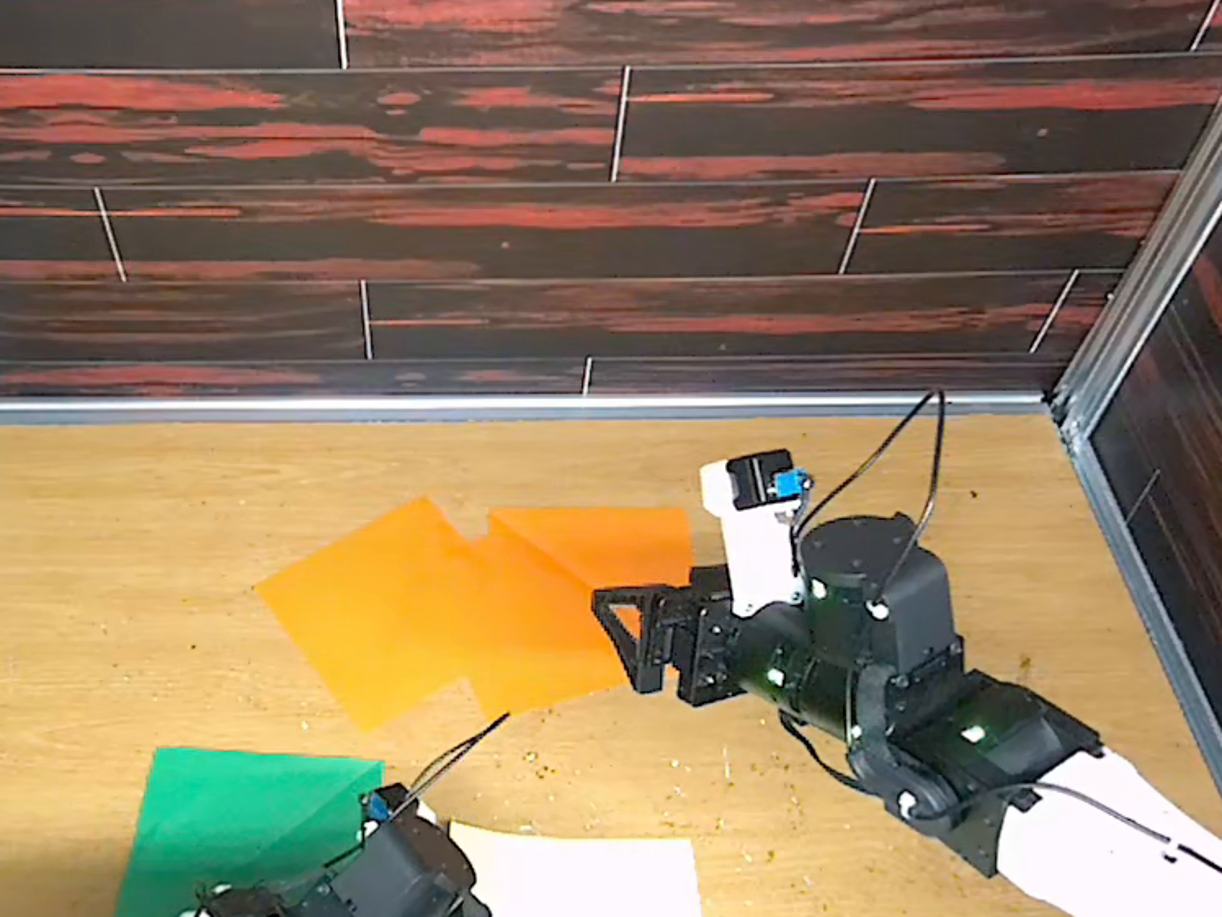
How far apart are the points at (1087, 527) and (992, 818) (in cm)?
68.9
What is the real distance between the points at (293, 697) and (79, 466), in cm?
36.8
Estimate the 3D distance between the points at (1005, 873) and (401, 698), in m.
0.545
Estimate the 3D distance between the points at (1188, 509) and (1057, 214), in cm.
29.3
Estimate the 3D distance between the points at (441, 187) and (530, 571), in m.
0.350
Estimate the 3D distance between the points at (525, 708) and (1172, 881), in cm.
56.7
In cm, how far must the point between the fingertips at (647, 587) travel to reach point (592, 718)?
24.7
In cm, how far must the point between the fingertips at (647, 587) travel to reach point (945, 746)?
25.3
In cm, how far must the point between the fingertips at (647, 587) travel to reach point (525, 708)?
25.8
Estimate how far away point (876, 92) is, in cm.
98.1
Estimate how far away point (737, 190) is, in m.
1.059
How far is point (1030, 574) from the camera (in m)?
1.108
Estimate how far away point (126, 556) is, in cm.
111.5
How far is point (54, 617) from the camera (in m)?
1.080
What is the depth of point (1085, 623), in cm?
107.1
